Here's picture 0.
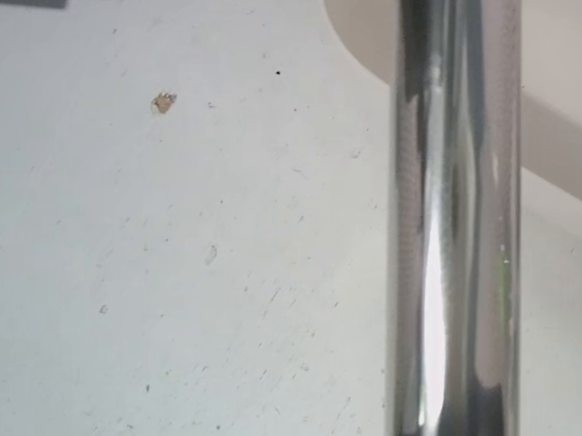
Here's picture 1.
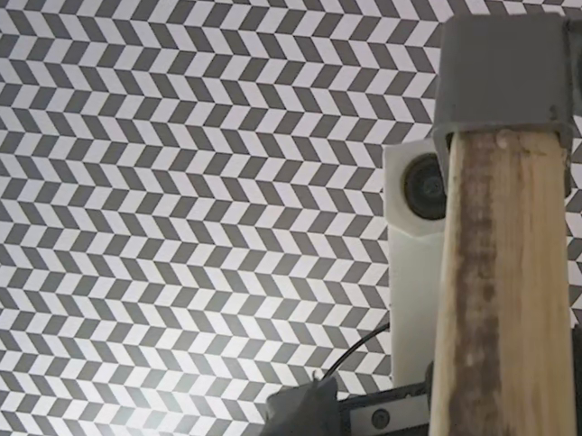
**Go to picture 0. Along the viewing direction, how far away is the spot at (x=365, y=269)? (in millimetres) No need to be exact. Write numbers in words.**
two hundred ninety-three millimetres

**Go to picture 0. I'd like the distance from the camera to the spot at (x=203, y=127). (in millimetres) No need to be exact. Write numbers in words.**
three hundred seventeen millimetres

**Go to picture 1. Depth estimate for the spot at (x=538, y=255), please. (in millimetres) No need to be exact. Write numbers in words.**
eighty-nine millimetres

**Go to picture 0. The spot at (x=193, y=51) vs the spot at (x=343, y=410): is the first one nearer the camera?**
nope

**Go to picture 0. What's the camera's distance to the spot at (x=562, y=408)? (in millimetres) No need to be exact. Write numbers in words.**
two hundred sixty-six millimetres

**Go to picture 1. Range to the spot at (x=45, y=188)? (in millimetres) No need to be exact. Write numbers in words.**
seven hundred seventy-six millimetres

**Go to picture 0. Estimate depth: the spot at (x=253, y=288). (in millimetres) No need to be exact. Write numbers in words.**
two hundred ninety-nine millimetres

